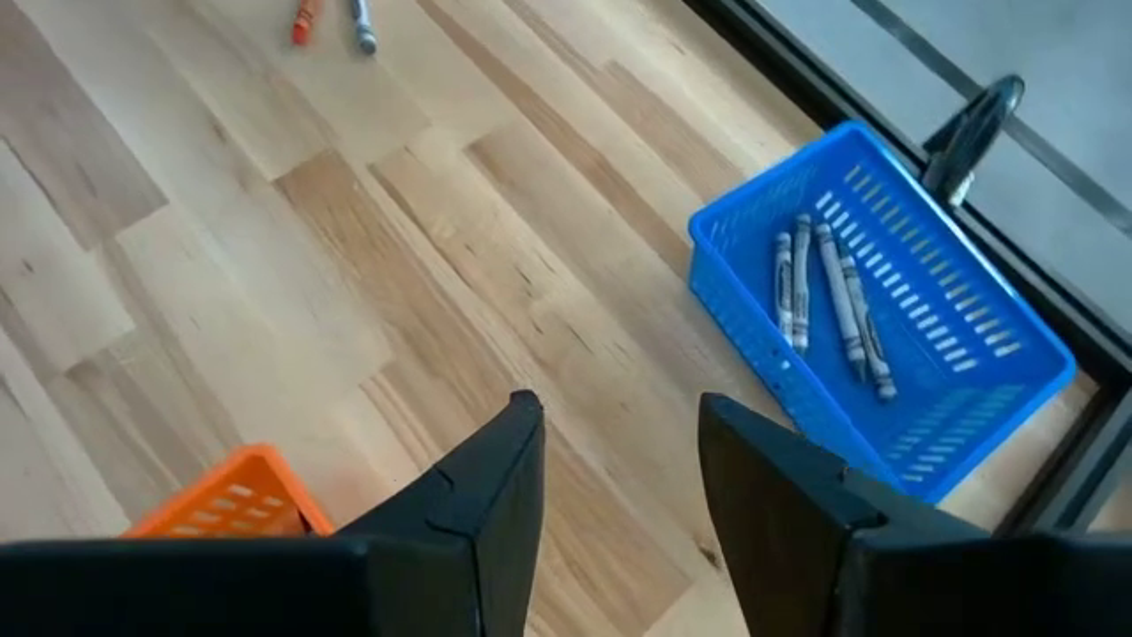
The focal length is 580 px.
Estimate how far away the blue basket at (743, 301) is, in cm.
24.3
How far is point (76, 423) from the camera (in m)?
0.25
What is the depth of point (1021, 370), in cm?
26.9
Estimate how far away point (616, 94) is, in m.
0.34
